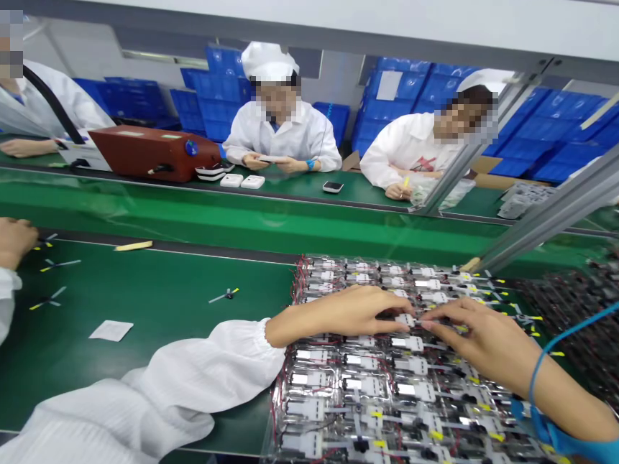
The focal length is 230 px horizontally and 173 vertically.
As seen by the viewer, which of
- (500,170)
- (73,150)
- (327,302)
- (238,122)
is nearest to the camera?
(327,302)

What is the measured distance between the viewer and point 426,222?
30.24 inches

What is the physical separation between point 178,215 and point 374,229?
83.7cm

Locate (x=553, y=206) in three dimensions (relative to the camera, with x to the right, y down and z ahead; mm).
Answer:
(367, -50, 338)

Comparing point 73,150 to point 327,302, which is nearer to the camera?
point 327,302

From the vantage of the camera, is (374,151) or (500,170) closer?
(374,151)

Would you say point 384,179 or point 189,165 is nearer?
point 189,165

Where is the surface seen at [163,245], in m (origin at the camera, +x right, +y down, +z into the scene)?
(-0.329, 0.041, 0.513)

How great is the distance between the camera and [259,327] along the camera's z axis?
24.6 centimetres

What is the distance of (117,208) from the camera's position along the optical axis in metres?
1.024

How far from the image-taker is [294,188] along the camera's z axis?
0.962 m

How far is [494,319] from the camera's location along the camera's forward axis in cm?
21.7

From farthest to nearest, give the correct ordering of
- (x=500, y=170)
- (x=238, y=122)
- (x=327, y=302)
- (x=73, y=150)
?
(x=500, y=170), (x=238, y=122), (x=73, y=150), (x=327, y=302)

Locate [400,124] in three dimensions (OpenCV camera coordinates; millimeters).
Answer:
(360, -556, 931)

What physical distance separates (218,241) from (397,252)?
2.759 ft

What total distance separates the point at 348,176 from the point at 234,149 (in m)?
0.519

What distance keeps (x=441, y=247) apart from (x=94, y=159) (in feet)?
4.045

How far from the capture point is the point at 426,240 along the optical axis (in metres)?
0.810

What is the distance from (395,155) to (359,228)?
0.447 m

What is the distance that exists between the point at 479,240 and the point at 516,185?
426mm

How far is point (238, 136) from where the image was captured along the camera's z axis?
3.282 feet

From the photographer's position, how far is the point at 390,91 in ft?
8.179

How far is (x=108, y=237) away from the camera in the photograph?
1.653ft
